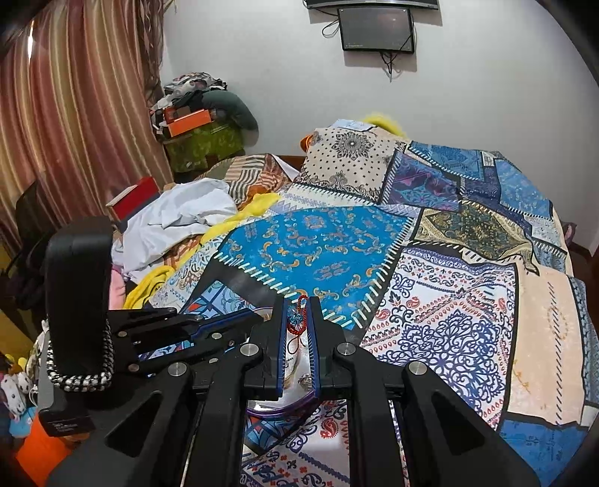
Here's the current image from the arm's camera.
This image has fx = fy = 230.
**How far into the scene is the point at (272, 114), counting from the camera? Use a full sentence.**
The point at (272, 114) has a depth from the camera of 142.5 cm.

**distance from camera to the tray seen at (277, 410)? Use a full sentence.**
In this image, the depth of the tray seen at (277, 410) is roughly 14.1 cm.

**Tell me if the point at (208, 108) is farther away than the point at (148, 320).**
Yes.

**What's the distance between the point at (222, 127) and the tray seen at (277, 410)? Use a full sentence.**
The distance separating the point at (222, 127) and the tray seen at (277, 410) is roughly 164.7 cm.

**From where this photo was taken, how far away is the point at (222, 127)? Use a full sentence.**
The z-distance from the camera to the point at (222, 127) is 139.7 cm.

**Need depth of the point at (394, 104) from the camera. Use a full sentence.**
The depth of the point at (394, 104) is 104.3 cm.

